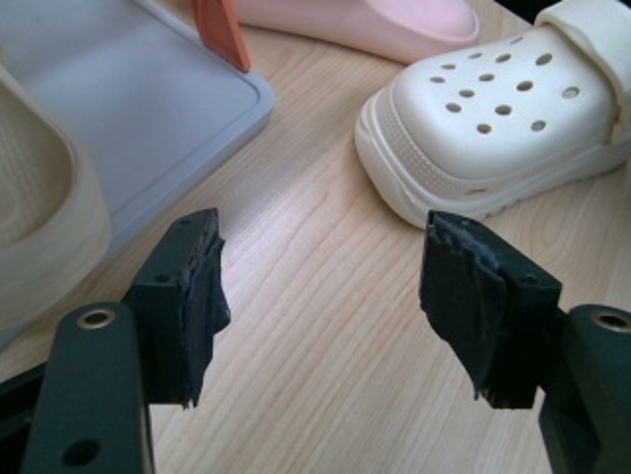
The segment joining pixel x=85, y=200 and the orange rack leg at x=221, y=30 has a length of 16.0 cm.
The extra depth of the orange rack leg at x=221, y=30 over pixel x=273, y=370 is 6.1 cm.
Pixel x=626, y=267 is more remote from the camera than pixel x=474, y=239 by 21.6 cm.
Measured from the camera, pixel x=415, y=295 is 24.4 cm away.
Between pixel x=505, y=202 and pixel x=85, y=200, the one that lies farther from the camera is pixel x=505, y=202.
The range from the camera to pixel x=367, y=218 is 26.1 cm.
